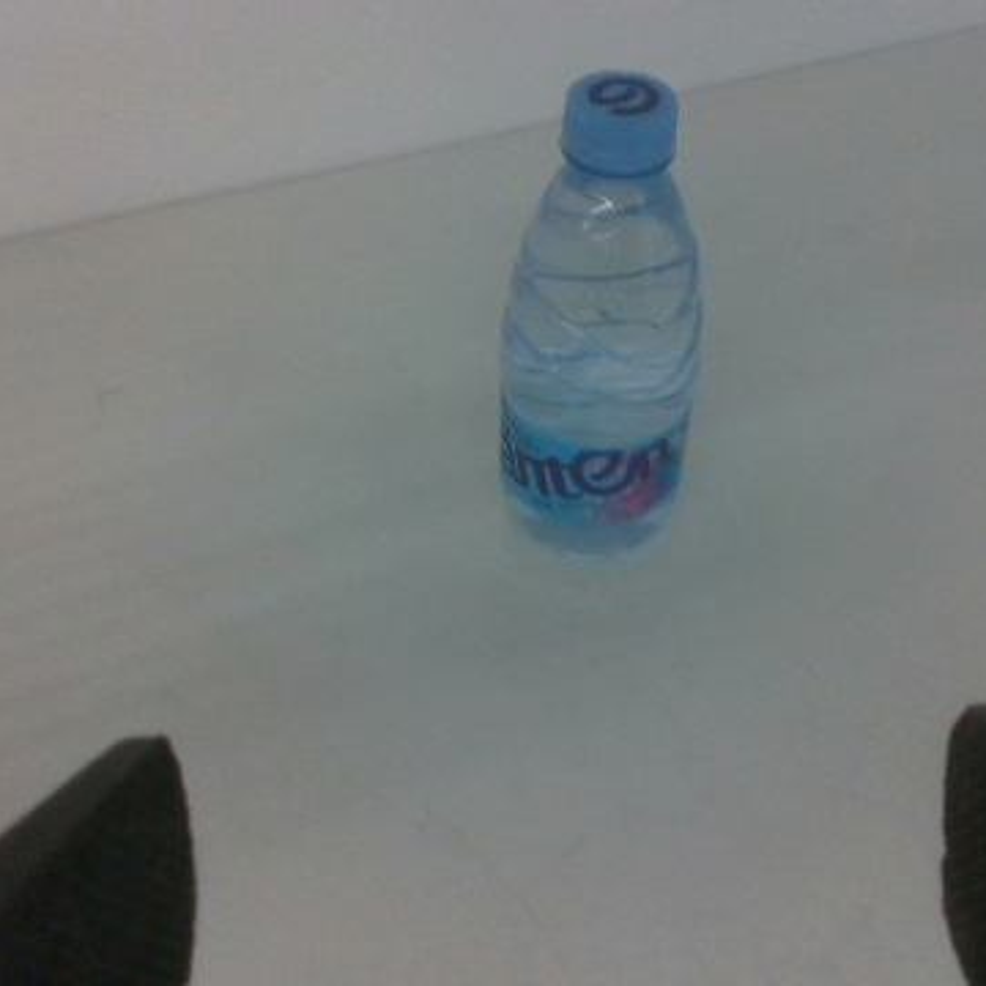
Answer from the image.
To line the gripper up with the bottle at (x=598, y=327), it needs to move 14 mm to the right.
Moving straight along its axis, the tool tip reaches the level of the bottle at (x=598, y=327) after 262 mm.
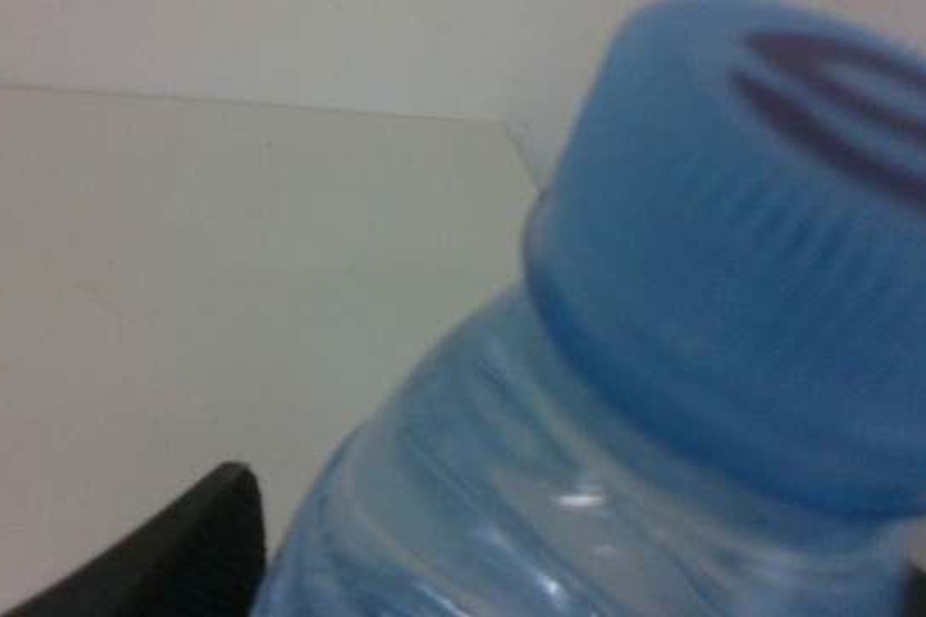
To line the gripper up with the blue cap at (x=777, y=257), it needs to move 118 mm to the right.
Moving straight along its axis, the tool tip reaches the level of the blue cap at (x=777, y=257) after 186 mm.
